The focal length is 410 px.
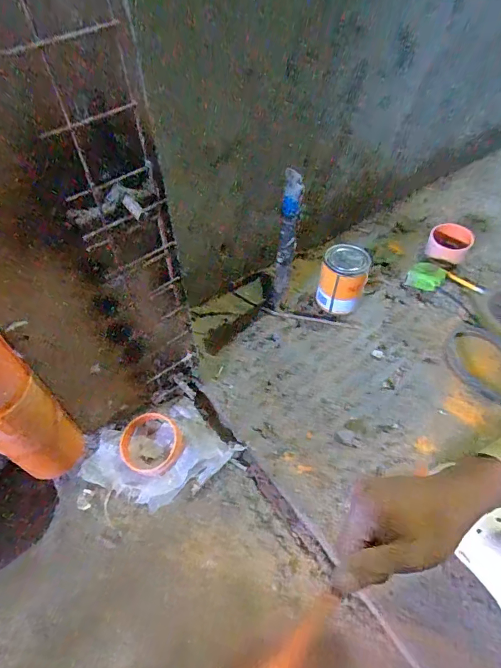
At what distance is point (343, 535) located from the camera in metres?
0.573

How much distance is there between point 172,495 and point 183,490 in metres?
0.018

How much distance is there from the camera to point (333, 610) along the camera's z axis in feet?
1.721

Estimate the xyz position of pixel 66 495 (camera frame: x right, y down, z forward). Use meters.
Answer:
(-0.276, 0.242, 0.621)

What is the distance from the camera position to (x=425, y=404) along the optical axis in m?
0.678

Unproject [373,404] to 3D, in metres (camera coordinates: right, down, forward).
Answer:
(0.201, 0.115, 0.673)

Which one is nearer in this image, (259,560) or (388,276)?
(259,560)

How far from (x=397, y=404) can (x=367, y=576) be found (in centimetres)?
25.9

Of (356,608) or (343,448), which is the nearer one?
(356,608)

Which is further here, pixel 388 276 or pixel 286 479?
pixel 388 276

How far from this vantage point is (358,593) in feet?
1.743

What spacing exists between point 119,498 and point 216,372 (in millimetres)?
243

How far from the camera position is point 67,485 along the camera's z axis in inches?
24.74

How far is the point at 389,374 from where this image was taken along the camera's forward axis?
70.1 centimetres

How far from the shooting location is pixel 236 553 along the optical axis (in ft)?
1.872

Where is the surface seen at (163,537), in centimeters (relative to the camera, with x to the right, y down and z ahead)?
(-12.3, 29.0, 58.9)

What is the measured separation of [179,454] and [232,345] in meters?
0.204

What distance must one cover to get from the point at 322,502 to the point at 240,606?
17.1 cm

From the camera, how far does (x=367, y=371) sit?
709mm

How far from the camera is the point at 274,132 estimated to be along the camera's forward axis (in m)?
0.503

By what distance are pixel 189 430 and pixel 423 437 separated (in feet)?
1.181
